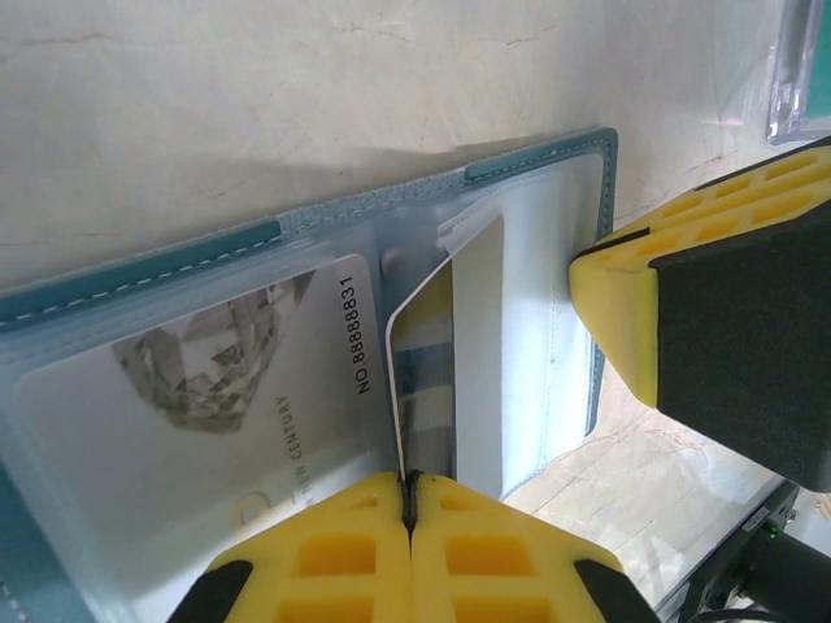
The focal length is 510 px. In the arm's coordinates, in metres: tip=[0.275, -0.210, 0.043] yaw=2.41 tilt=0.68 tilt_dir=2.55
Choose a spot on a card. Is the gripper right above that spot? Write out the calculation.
Card: pixel (453, 364)
Where the gripper would land: (345, 448)
Gap right in the image ≈ 0.030 m
Gap up in the image ≈ 0.012 m
Image right, in the arm's axes = (cos(yaw), sin(yaw)) = (cos(2.41), sin(2.41)) = (-0.744, 0.668)
Image up, in the arm's axes = (-sin(yaw), cos(yaw)) = (-0.668, -0.744)
Move = gap right × image right + gap up × image up = 0.030 × (-0.744, 0.668) + 0.012 × (-0.668, -0.744) = (-0.030, 0.011) m
Target = tip + move = (0.275, -0.210) + (-0.030, 0.011) = (0.245, -0.199) m
Length of the move = √((-0.030)² + 0.011²) = 0.032 m
Lined up (within 0.02 m)? 0.032 ≥ 0.02, so no
